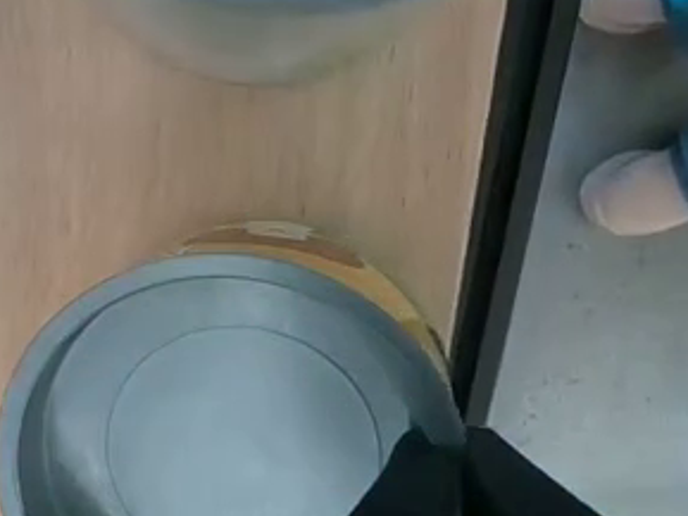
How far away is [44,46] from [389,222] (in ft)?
0.215

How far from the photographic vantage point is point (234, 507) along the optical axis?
11.7 centimetres

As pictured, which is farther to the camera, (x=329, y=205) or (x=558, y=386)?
(x=558, y=386)

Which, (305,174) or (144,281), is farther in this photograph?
(305,174)

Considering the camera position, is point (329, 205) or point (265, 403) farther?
point (329, 205)

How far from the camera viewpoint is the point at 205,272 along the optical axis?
0.108 metres

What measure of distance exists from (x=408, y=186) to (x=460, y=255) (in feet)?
0.056

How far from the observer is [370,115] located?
0.465 feet

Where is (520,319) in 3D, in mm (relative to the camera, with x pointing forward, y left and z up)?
(1060, -246, -87)

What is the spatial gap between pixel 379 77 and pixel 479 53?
1.9 centimetres

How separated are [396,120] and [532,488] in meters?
0.079

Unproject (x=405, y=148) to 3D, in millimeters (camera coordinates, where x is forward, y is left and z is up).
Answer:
(143, -12, 20)

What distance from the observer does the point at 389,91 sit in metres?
0.142

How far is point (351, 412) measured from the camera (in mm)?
114

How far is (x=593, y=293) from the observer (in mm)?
1073

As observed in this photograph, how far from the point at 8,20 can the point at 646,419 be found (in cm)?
114.6

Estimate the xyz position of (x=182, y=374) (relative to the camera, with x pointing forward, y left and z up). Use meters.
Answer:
(0.114, 0.024, -0.017)

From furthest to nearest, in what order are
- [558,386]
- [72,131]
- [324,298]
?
[558,386] > [72,131] > [324,298]

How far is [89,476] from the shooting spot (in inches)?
4.57

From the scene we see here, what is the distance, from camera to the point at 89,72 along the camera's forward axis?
133 mm

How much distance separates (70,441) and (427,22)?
93 mm

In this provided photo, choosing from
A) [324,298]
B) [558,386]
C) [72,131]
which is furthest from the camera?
[558,386]

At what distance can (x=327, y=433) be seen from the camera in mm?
115
